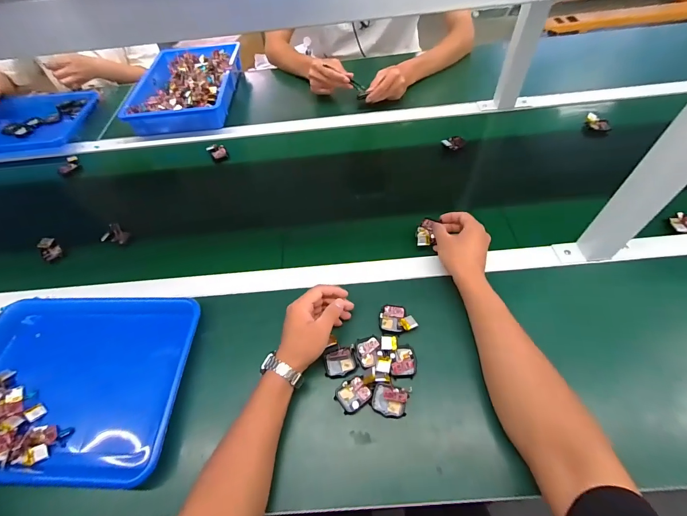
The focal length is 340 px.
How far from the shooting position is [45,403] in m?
0.477

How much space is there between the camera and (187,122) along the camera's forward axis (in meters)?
0.801

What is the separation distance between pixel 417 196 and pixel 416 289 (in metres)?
0.805

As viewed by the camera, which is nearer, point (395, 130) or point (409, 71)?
point (409, 71)

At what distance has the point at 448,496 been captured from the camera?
1.265ft

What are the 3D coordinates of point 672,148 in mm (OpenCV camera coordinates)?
(382, -127, 393)

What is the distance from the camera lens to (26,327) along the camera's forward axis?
531 mm

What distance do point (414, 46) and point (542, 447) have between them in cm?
114.9

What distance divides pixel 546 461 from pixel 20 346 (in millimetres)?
730

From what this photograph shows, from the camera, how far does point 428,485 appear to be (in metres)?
0.394

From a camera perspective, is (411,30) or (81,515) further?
(411,30)

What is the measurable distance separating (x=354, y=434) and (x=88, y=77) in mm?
1138

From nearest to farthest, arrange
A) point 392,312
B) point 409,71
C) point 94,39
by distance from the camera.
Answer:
point 94,39, point 392,312, point 409,71

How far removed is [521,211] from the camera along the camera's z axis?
695mm

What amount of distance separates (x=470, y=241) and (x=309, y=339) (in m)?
0.272

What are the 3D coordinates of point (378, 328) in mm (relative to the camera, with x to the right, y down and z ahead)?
(52, 104, 499)

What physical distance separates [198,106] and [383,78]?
44.9 cm

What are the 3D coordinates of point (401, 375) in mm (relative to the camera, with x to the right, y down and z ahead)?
(80, 161, 461)

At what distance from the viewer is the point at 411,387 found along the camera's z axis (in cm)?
44.6

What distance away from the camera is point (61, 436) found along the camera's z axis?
0.444m

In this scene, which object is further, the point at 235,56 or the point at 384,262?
the point at 235,56

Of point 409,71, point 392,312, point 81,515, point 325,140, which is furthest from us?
point 325,140

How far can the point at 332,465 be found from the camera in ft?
1.346
